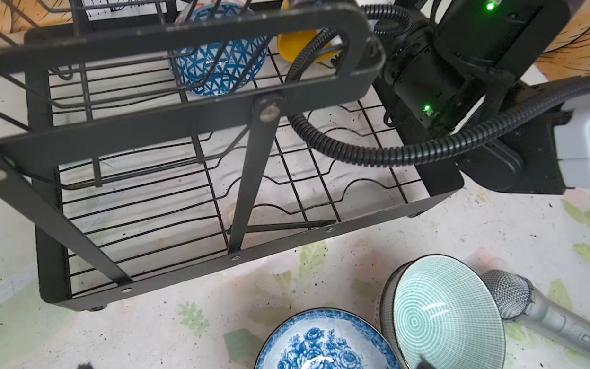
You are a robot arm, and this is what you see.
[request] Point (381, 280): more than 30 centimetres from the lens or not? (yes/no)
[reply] yes
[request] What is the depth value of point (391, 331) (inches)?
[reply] The depth is 10.6 inches.
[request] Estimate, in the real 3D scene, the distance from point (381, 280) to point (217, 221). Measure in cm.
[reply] About 19.4 centimetres.
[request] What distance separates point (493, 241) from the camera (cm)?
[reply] It's about 42.8 centimetres away.
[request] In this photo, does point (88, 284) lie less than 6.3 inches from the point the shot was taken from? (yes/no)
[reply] no
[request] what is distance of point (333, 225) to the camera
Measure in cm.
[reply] 30.4 centimetres from the camera.
